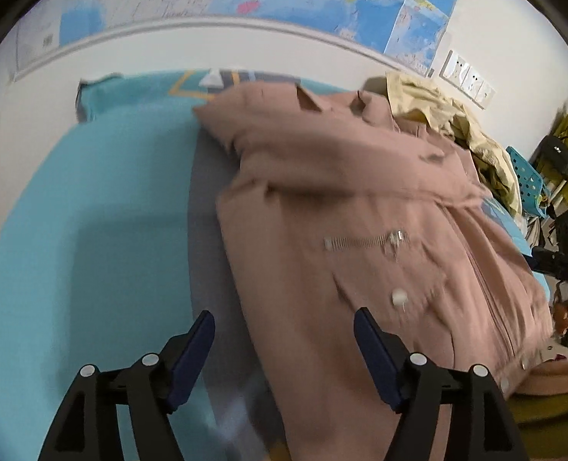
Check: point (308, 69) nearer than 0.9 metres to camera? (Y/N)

Y

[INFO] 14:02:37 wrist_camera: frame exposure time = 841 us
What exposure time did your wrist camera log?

841 us

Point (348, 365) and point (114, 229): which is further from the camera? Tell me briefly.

Point (114, 229) lies farther out.

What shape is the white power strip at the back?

It is a long, narrow rectangle.

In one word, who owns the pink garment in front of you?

Unknown

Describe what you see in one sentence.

A dusty pink garment with a zippered pocket lies folded over on a blue surface, with my black gripper fingers in the foreground and some beige fabric and a power strip near the back.

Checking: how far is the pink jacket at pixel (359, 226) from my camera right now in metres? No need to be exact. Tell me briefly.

Its depth is about 0.19 metres.

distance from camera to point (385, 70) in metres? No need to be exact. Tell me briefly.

Estimated at 0.40 metres.

